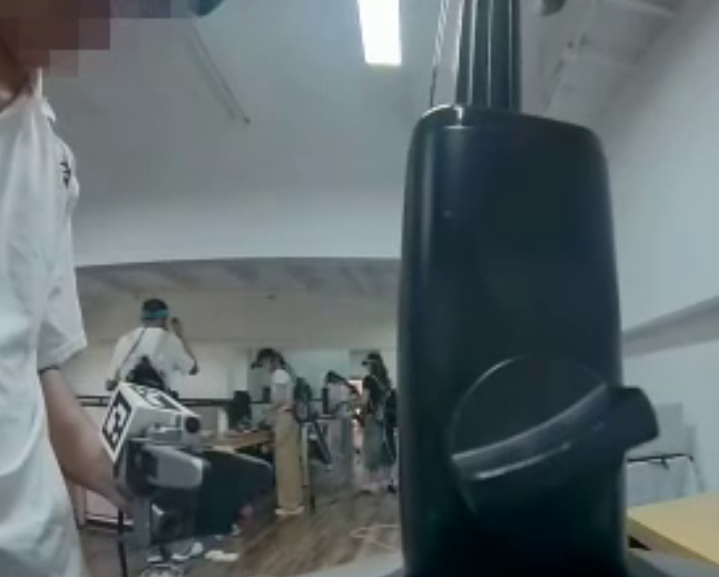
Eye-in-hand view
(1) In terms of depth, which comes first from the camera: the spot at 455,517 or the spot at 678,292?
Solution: The spot at 455,517
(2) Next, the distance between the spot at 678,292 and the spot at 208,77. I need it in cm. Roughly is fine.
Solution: Roughly 374cm
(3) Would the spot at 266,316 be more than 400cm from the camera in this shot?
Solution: Yes
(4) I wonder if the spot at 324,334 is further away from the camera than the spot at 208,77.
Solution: Yes
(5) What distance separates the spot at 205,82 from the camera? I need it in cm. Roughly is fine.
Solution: Roughly 338cm
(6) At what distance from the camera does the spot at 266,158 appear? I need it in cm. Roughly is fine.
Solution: Roughly 390cm
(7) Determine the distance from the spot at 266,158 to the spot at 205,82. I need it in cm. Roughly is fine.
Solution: Roughly 85cm
